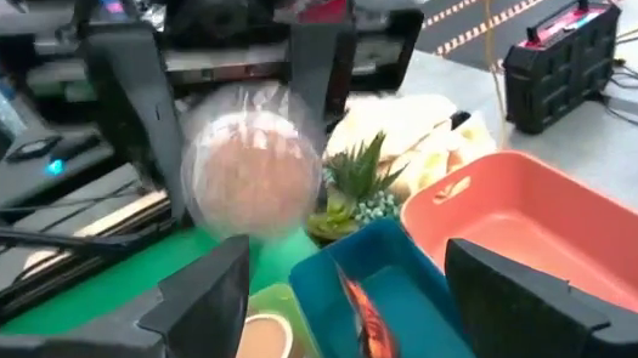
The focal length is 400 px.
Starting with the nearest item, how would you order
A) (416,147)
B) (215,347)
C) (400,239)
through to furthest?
(215,347)
(400,239)
(416,147)

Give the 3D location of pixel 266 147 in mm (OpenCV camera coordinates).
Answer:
(-18, -11, 137)

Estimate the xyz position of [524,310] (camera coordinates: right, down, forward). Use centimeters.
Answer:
(3.8, 2.4, 7.3)

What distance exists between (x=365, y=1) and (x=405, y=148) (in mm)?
350

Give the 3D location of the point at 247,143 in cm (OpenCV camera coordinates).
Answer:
(-2.5, -1.2, 13.5)

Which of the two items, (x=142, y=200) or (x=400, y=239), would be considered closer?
(x=400, y=239)

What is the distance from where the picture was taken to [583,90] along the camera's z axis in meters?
1.886

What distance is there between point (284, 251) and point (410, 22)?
1.254 feet

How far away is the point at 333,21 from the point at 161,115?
8.0 centimetres

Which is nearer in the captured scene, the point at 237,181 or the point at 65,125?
the point at 237,181

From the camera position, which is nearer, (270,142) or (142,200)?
(270,142)

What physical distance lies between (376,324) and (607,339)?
30.5 centimetres

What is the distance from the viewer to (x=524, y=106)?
71.54 inches

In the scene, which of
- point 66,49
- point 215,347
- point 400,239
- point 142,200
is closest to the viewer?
point 215,347

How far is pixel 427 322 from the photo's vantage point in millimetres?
377

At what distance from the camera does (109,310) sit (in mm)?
551

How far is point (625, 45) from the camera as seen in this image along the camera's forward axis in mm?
2225

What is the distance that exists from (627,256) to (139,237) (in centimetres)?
62.3

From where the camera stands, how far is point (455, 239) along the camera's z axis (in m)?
0.104

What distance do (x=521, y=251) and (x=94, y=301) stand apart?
0.577 meters

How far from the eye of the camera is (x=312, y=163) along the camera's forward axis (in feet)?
0.476

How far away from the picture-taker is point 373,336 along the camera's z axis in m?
0.331

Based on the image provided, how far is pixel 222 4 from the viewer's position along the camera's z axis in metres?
0.160
